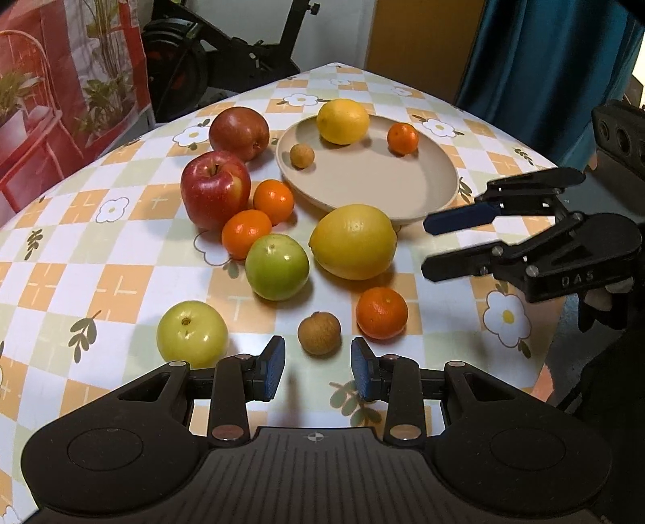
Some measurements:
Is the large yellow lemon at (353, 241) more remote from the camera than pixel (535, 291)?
yes
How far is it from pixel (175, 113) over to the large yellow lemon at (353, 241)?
137.4 cm
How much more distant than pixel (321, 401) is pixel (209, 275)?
4.8 cm
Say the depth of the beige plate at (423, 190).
30.3 cm
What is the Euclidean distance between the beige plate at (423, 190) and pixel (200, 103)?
133.8 cm
